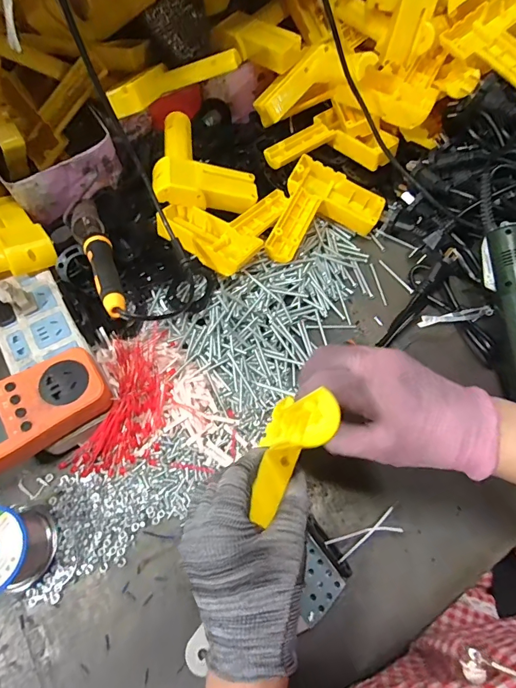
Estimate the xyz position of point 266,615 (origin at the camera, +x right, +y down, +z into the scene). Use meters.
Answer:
(0.005, 0.161, 0.235)

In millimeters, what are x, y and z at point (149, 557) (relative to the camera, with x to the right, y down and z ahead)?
(-97, 190, 353)

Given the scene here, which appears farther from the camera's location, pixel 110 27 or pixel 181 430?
pixel 110 27

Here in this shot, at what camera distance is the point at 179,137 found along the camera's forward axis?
47.4cm

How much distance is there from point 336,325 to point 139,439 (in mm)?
242

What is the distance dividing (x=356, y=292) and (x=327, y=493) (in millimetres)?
228

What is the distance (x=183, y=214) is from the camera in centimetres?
45.4

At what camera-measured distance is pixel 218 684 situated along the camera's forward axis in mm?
240

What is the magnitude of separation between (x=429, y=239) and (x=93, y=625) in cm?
51.1

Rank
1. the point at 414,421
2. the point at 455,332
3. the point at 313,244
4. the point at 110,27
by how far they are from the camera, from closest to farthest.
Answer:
the point at 414,421 < the point at 455,332 < the point at 313,244 < the point at 110,27

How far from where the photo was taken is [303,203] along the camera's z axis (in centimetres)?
46.9

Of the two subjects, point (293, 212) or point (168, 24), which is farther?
point (168, 24)

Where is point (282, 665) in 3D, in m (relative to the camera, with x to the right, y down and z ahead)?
(0.014, 0.189, 0.233)

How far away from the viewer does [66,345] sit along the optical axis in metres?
0.405

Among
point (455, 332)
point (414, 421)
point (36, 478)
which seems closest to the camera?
point (414, 421)

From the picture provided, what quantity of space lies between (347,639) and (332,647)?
14 millimetres

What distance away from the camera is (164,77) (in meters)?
0.478

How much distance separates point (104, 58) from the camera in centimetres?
46.6

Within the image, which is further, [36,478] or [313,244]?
[313,244]

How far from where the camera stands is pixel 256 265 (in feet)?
1.466

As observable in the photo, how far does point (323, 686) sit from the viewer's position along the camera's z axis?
33.3cm

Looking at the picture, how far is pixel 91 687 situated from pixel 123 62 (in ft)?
2.077

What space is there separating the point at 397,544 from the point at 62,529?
30.4cm
